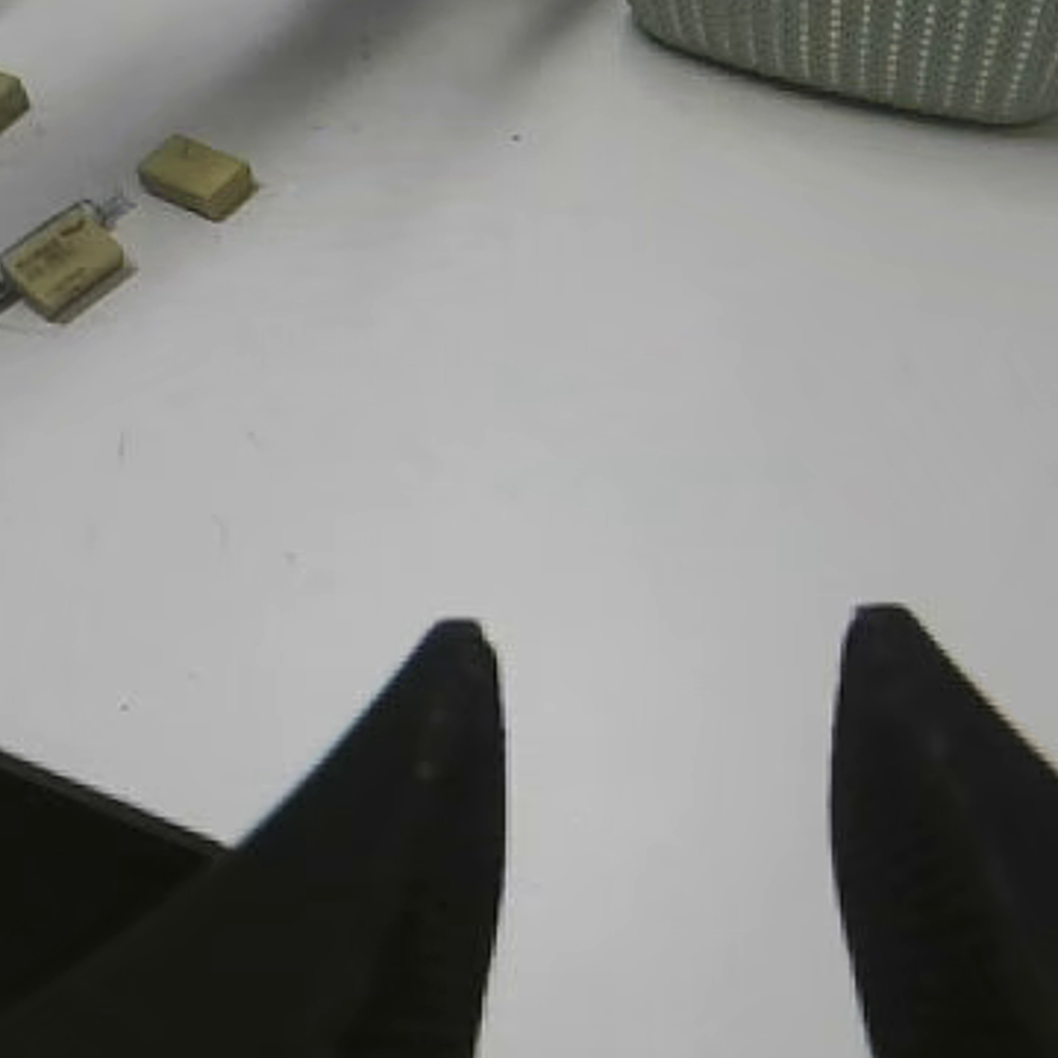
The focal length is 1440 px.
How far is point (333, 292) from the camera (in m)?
0.46
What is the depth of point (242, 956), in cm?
7.3
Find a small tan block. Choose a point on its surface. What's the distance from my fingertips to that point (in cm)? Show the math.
Where the fingertips would meet: at (673, 727), depth ≈ 12.1 cm
Small tan block: at (195, 177), depth ≈ 48.6 cm
Ahead = object depth − fingertip depth = 48.6 − 12.1 = 36.5 cm
Right of the fingertips ≈ -16.4 cm
Down from the fingertips ≈ -10.9 cm
Distance = √(ahead² + right² + down²) = √(36.5² + (-16.4)² + (-10.9)²) = 41.5 cm
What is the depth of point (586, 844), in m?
0.34
